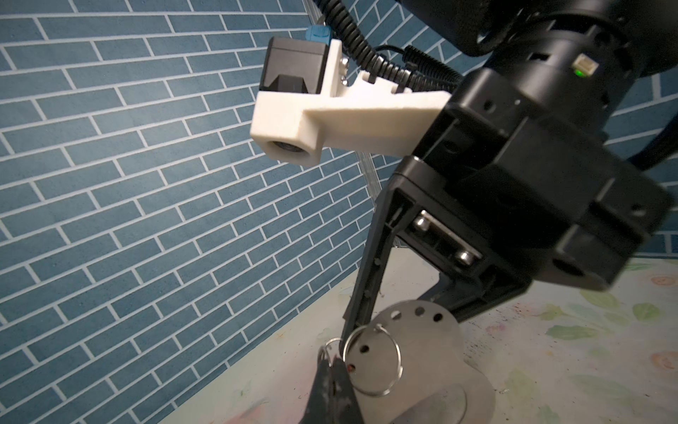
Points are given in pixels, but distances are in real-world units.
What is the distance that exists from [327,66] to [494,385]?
0.380 metres

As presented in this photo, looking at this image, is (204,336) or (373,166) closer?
(204,336)

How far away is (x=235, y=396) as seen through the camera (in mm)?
475

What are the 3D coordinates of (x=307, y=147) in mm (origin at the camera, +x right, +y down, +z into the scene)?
(-12, -40, 122)

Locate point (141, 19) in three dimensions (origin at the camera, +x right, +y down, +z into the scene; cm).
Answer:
(-40.7, -43.3, 51.7)

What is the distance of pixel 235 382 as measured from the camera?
0.516 m

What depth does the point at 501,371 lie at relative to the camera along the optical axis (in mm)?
313

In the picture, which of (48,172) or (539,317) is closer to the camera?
(539,317)

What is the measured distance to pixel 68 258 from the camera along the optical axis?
1.483ft

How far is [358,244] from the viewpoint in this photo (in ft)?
2.742

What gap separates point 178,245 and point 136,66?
368 millimetres

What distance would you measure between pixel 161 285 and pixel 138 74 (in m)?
0.430

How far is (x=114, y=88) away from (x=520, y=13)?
26.87 inches

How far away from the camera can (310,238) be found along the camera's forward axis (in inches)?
28.81

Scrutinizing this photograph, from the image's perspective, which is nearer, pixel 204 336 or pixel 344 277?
pixel 204 336

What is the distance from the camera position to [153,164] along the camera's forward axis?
0.524 metres

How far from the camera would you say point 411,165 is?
98 mm
